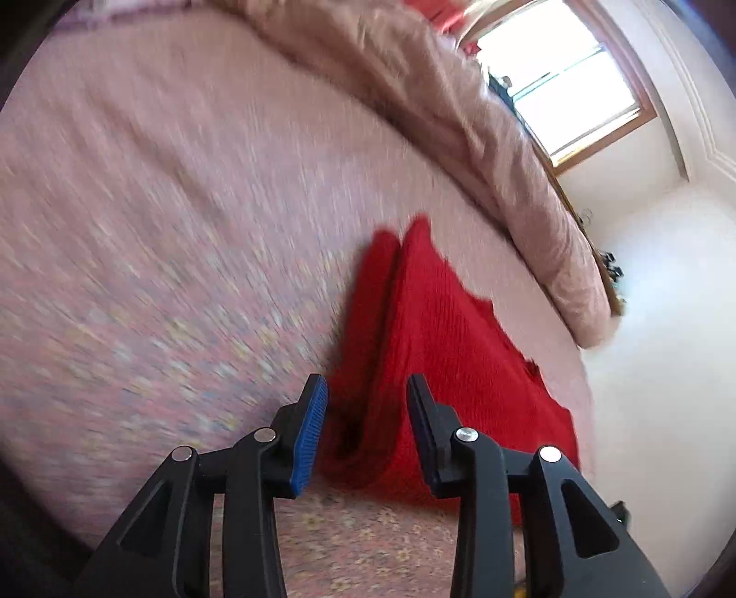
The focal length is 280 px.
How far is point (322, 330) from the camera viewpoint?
0.567 feet

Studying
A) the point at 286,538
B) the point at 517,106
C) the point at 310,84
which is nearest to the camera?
the point at 286,538

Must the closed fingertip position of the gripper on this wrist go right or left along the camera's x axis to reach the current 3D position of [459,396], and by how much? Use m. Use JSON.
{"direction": "right", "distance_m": 0.061}

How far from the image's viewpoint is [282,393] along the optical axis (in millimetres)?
139

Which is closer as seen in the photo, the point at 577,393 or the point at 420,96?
the point at 420,96

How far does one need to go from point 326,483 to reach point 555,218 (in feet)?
2.197

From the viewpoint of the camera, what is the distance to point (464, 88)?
1.284 ft

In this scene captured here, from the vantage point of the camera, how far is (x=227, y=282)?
0.141m

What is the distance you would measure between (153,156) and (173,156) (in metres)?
0.016

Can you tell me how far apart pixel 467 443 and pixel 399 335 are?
0.097m

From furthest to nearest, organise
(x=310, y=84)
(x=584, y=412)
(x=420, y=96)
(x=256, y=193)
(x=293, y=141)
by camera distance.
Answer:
(x=584, y=412), (x=420, y=96), (x=310, y=84), (x=293, y=141), (x=256, y=193)

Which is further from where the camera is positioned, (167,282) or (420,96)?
(420,96)

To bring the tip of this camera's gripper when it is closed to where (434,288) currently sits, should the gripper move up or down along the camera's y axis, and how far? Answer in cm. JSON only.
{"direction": "up", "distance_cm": 5.0}

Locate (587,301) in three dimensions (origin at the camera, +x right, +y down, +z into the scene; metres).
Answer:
(0.703, -0.024, 0.707)

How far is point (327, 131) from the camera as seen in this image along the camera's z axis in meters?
0.287

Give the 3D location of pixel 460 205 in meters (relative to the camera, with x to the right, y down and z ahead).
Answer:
(0.167, -0.186, 0.467)

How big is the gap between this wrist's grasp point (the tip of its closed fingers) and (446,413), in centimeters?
5.0

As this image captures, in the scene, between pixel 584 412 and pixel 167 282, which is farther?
pixel 584 412

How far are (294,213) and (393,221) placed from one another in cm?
12.4

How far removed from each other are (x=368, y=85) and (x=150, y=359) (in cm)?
49.8

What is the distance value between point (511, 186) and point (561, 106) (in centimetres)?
252.8

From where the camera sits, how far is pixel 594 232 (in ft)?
6.793

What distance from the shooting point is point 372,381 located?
0.504ft

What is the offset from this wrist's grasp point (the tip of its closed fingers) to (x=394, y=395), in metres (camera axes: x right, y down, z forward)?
(0.014, 0.010, 0.010)

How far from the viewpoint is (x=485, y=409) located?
18.6 centimetres

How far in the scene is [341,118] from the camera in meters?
0.327

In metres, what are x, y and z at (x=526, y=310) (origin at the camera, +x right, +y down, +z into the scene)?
(0.306, 0.003, 0.488)
